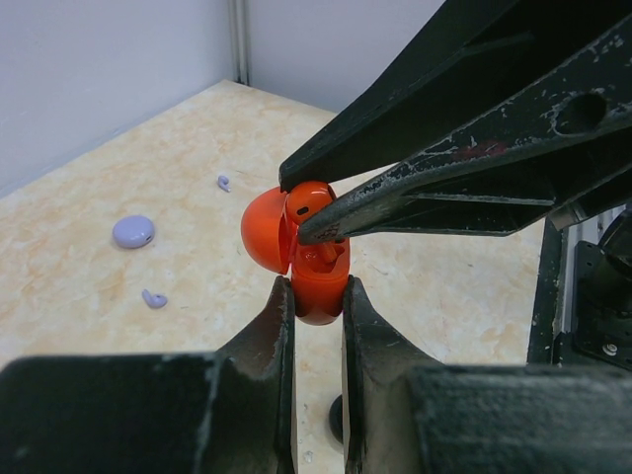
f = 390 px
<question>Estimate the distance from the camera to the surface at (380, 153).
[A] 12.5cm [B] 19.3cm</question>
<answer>A</answer>
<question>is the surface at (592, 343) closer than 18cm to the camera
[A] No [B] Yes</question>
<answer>A</answer>
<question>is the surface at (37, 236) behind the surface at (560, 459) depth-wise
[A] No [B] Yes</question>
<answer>B</answer>
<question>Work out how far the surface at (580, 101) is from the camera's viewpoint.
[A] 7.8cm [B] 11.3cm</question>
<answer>A</answer>
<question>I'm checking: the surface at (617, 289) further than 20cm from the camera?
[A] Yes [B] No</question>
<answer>A</answer>
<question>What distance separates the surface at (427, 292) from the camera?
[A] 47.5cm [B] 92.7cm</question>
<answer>A</answer>
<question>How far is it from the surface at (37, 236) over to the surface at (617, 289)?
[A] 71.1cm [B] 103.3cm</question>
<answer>A</answer>
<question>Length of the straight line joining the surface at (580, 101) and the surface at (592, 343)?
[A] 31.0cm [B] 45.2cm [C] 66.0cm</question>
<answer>B</answer>
